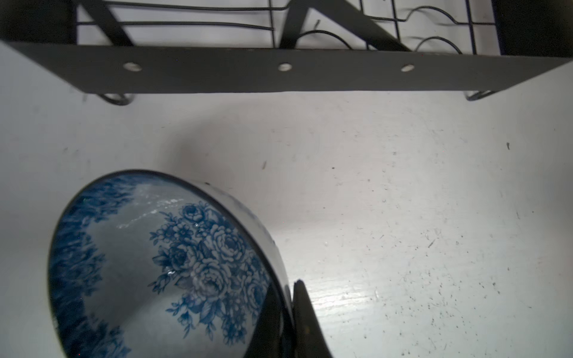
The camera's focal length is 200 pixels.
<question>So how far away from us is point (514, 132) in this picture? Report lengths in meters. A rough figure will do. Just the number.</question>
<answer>0.24</answer>
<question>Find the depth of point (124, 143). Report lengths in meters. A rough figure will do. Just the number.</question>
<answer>0.17</answer>
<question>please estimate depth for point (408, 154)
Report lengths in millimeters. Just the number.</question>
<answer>216</answer>
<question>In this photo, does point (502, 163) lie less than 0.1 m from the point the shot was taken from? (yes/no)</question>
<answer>no</answer>
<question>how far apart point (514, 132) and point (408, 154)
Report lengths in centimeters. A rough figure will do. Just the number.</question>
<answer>15</answer>
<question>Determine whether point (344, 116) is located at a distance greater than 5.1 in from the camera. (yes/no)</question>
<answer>yes</answer>
